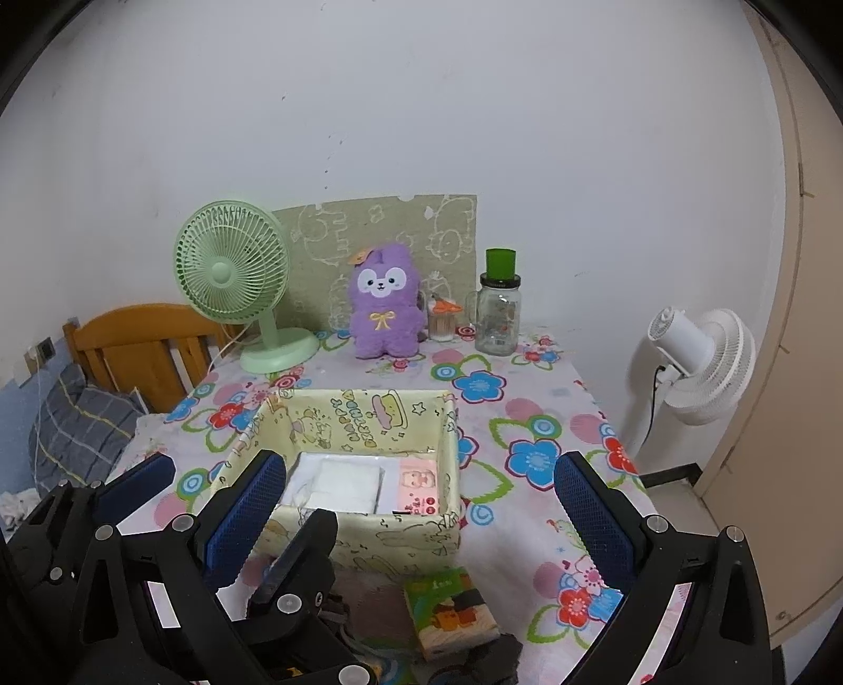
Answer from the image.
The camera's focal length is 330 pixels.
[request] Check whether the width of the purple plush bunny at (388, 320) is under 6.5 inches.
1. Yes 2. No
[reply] 1
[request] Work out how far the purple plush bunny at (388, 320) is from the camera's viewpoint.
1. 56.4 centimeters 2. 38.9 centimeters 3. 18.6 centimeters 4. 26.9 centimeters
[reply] 1
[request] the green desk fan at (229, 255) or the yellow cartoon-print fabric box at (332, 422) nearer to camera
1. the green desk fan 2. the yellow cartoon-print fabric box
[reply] 2
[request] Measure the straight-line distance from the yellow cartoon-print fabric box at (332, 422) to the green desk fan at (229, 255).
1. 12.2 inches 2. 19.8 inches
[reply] 1
